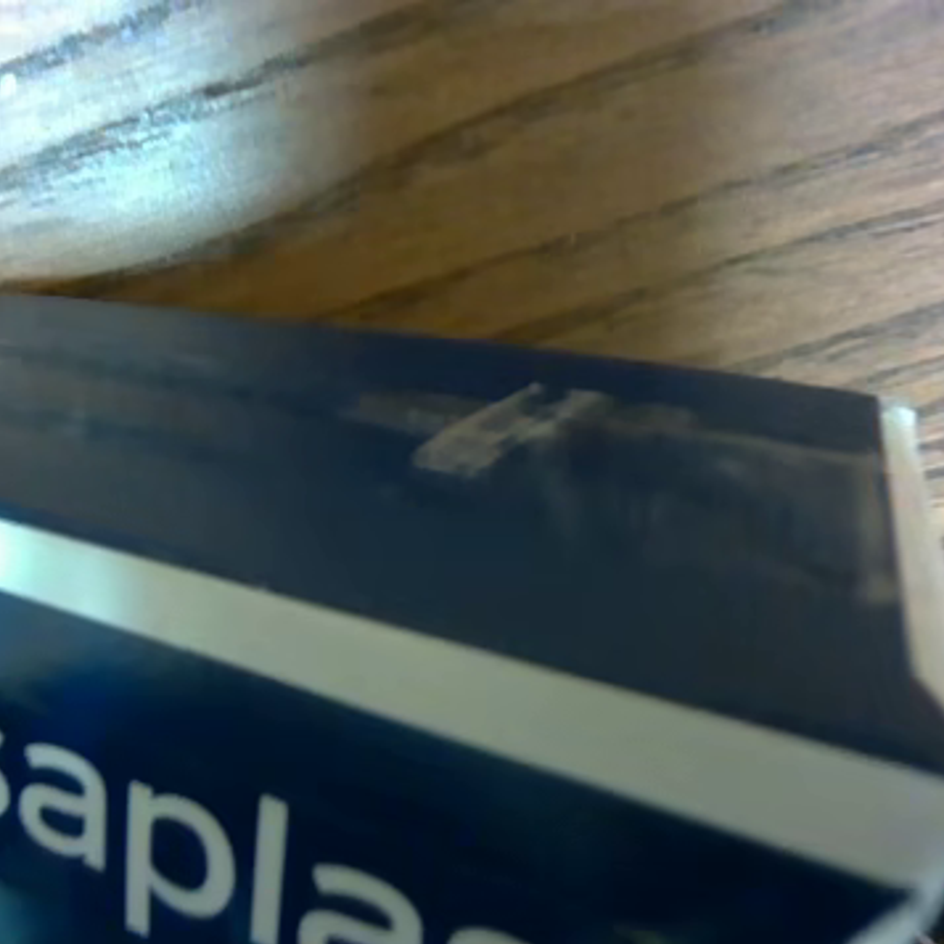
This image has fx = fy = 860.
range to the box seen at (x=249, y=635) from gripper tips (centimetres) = 5.9
